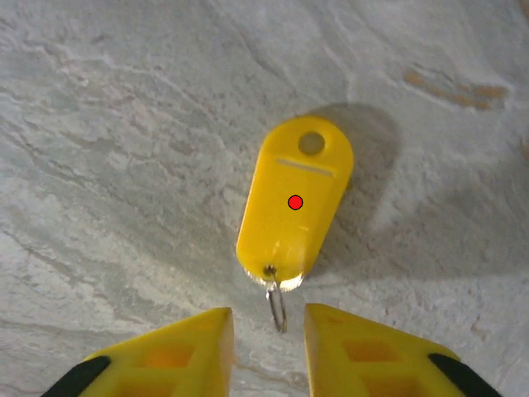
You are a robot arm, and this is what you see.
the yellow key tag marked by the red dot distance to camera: 8.0 cm
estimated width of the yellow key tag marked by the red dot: 2.3 cm
